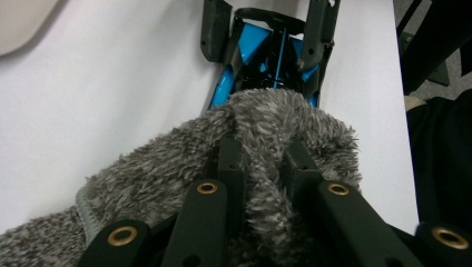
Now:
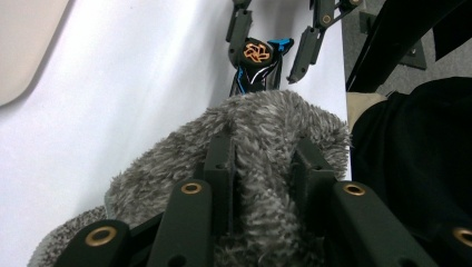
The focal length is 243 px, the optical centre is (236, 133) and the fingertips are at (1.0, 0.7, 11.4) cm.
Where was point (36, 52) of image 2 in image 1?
[40, 5]
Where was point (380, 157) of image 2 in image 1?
[428, 163]
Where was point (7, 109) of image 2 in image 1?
[8, 60]
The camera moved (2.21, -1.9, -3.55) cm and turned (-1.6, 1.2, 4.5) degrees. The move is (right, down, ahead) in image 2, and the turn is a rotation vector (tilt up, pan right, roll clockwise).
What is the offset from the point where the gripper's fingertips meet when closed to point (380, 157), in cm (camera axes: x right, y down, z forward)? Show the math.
In image 1: (428, 163)
Lens distortion: small
Without the rotation = (428, 163) rotated by (1.6, -1.2, -4.5) degrees = (421, 141)
Parallax in x = 421 - 380 = 41 px
Pixels from centre = 421 - 236 = 185 px
Depth = (focal length * move right - pixels from centre * move ahead) / parallax = (243 * 2.21 - 185 * (-3.55)) / 41 = (537.03 - (-656.75)) / 41 = 1193.78 / 41 = 29.1 cm
Right of the camera: about 17.5 cm
Down from the camera: about 2.9 cm
From the fingertips = (right, down, depth) - fingertips = (17.5, 2.9, 29.1) - (1.0, 0.7, 11.4) = (16.5, 2.2, 17.7) cm
Would the fingertips close on that exact spot? no
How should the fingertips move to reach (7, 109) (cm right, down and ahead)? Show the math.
In image 1: (8, 60)
Lens distortion: small
Without the rotation = (8, 60) rotated by (1.6, -1.2, -4.5) degrees = (-9, 70)
Parallax in y = 70 - 109 = -39 px
Pixels from centre = 70 - 133 = -63 px
Depth = (focal length * move down - pixels from centre * move ahead) / parallax = (243 * (-1.9) - (-63) * (-3.55)) / (-39) = (-461.7 - 223.65) / (-39) = -685.35 / (-39) = 17.6 cm
Right of the camera: about -16.8 cm
Down from the camera: about -1.8 cm
From the fingertips = (right, down, depth) - fingertips = (-16.8, -1.8, 17.6) - (1.0, 0.7, 11.4) = (-17.8, -2.5, 6.2) cm
Would the fingertips close on that exact spot? no
